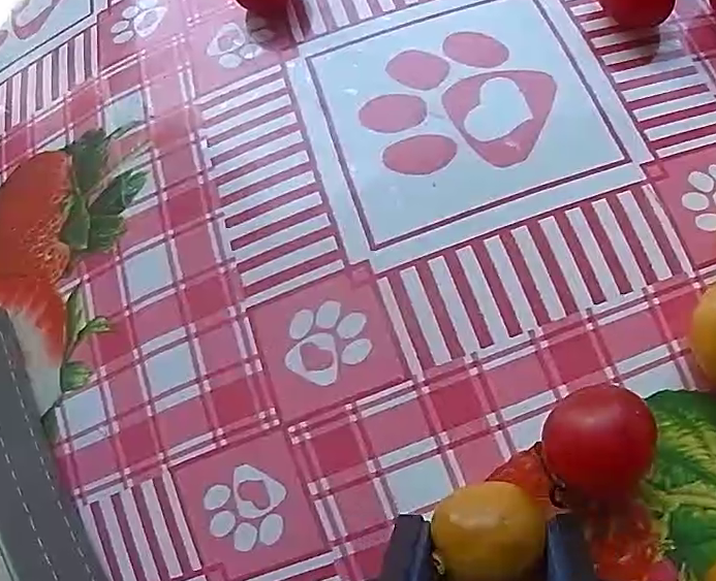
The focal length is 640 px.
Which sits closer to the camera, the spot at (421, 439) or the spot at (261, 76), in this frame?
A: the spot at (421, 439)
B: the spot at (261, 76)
A
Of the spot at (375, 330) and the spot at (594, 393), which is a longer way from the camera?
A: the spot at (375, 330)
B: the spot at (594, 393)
A
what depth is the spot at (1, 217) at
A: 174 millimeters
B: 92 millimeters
A
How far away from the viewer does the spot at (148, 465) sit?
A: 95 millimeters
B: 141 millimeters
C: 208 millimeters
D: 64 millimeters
B
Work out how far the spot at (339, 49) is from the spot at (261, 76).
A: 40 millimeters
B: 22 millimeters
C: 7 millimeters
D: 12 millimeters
B
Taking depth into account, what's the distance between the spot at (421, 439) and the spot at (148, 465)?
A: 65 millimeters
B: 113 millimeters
A
